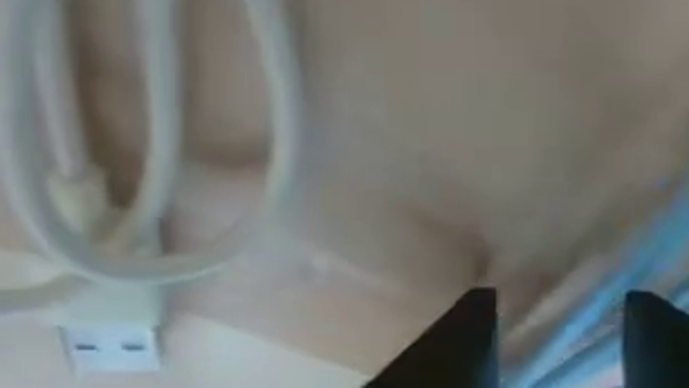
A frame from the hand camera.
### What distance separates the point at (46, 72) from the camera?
8.4 centimeters.

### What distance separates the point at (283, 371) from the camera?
12.6 centimeters.

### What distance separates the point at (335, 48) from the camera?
7.8 centimeters.

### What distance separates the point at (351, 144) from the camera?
8.8 centimeters.

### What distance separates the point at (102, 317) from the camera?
10.9 centimeters.

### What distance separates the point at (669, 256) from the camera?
9.5 centimeters.

